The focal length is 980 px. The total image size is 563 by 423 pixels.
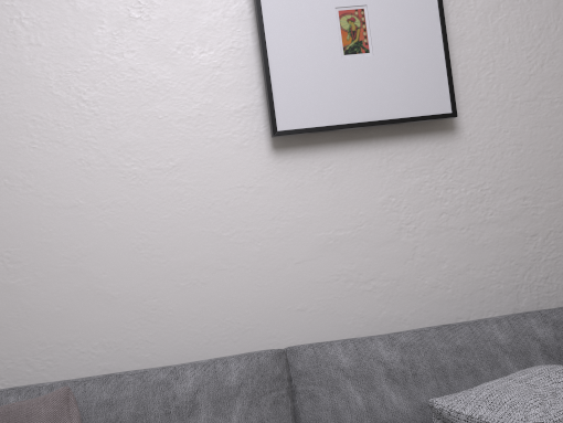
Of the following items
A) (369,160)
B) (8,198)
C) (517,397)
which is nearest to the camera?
(517,397)

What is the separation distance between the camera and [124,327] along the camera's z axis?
283 centimetres

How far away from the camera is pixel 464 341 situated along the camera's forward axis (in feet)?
8.83

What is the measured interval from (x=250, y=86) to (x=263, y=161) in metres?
0.23

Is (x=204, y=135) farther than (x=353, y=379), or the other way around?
(x=204, y=135)

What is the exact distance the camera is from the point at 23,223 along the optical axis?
2796 millimetres

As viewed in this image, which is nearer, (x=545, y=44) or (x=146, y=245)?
(x=146, y=245)

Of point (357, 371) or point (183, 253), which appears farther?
point (183, 253)

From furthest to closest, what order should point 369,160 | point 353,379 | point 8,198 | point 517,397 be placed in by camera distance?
point 369,160 > point 8,198 > point 353,379 > point 517,397

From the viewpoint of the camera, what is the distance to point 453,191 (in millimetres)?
3053

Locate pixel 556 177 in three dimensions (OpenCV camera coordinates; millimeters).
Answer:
(872, -107, 3123)

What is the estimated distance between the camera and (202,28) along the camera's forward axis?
294 cm

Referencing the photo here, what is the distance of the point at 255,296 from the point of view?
2.91 meters

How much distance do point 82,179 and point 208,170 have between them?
0.37 m

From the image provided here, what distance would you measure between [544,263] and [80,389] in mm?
1507

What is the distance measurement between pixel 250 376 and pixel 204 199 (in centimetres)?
61

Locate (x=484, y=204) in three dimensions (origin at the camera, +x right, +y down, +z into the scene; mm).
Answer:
(632, -20, 3069)

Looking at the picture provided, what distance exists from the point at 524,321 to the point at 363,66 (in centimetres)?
89

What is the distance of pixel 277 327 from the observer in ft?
9.56

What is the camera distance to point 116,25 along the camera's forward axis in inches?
114

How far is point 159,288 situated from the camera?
286 cm

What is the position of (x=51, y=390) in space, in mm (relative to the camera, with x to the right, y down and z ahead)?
(-590, 458, 2476)

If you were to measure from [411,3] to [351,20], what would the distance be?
0.64ft
